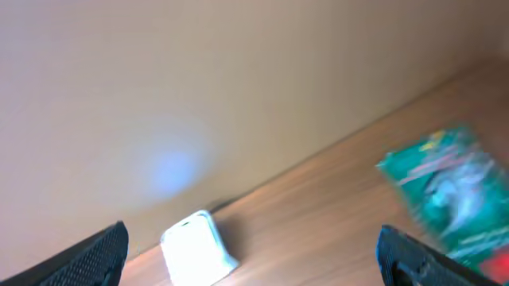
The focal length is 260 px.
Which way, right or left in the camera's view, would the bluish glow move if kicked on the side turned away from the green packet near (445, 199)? right
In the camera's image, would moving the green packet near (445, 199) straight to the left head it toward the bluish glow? yes
